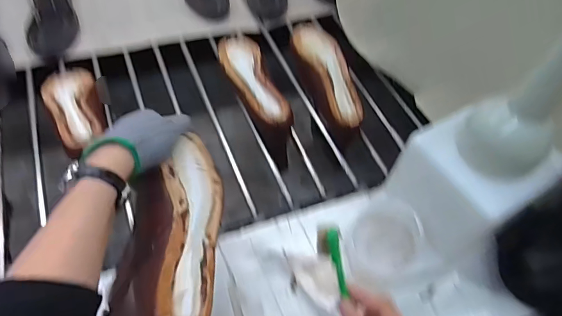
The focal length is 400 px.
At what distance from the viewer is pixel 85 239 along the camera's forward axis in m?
0.298

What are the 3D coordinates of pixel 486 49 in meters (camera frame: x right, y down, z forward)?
(0.264, -0.140, 0.501)

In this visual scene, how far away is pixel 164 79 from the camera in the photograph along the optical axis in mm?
778

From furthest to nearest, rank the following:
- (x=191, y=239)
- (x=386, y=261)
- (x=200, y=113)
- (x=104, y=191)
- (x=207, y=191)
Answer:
(x=200, y=113), (x=386, y=261), (x=207, y=191), (x=191, y=239), (x=104, y=191)

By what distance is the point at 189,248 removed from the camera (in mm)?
383

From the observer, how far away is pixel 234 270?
1.704 feet

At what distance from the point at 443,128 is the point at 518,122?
0.079 meters

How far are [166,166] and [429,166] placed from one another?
294mm

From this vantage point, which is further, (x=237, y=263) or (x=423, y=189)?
(x=237, y=263)

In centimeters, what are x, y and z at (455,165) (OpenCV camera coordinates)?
(20.0, 0.8, 44.6)

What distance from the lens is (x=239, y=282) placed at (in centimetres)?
51.1

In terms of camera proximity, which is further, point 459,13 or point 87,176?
point 459,13

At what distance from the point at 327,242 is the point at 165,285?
5.82 inches

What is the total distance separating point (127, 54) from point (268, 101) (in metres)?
0.346

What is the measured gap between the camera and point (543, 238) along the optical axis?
50.7 cm

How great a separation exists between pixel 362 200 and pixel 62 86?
521mm

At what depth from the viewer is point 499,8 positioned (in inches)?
18.44

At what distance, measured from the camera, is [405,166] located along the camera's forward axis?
48.2cm

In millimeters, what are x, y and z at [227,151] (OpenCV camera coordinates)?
(-90, -11, 678)

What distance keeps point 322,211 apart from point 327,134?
18.2 cm

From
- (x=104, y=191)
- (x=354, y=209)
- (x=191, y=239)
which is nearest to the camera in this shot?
(x=104, y=191)

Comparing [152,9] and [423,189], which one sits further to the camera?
[152,9]

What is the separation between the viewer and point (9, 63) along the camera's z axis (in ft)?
2.536
